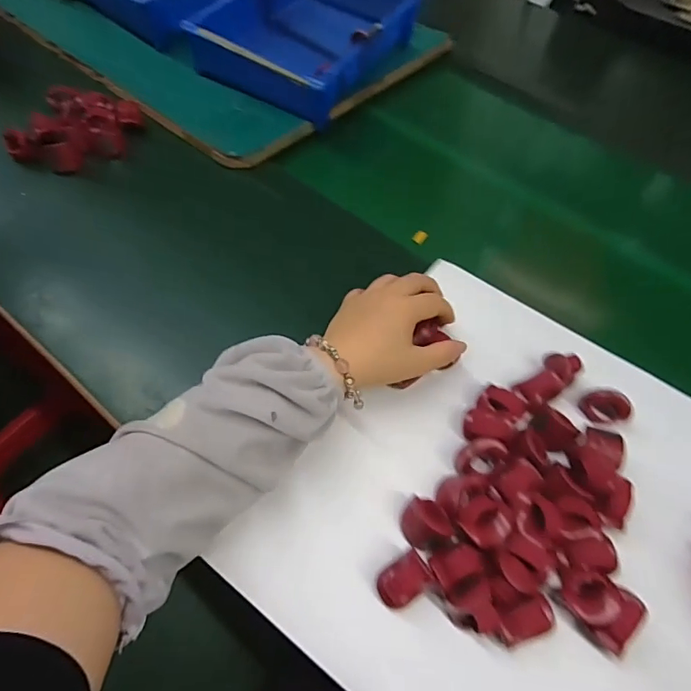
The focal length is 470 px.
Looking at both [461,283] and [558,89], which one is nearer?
[461,283]

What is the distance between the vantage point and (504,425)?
0.381 metres

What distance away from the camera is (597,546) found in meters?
0.338

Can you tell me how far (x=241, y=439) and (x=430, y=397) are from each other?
183mm

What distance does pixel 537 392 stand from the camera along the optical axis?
41.2cm

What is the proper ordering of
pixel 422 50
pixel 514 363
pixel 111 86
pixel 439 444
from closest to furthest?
1. pixel 439 444
2. pixel 514 363
3. pixel 111 86
4. pixel 422 50

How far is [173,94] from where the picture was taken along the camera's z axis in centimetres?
74.3

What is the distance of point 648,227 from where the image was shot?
46.52 inches

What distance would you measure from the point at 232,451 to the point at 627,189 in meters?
1.281

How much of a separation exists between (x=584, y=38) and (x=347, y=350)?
3.792 ft

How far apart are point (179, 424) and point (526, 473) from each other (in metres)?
0.260

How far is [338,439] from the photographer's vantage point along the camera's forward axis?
402 mm

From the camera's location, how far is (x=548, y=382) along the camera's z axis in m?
0.410

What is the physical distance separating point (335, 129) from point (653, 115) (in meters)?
0.861

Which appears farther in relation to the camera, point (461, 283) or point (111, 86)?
point (111, 86)

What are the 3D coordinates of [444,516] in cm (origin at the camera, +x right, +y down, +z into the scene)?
(7.4, 12.8, 34.9)

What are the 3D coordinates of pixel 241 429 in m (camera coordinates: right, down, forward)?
(-0.069, 0.055, 0.307)

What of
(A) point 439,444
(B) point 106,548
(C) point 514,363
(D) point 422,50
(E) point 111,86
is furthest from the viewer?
(D) point 422,50

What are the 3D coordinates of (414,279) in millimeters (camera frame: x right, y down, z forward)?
(63, -60, 422)

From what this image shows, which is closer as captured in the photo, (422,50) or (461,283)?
(461,283)

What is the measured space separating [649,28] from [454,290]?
3.128ft

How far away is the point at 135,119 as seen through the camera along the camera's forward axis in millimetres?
586

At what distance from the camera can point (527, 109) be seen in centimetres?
129.3
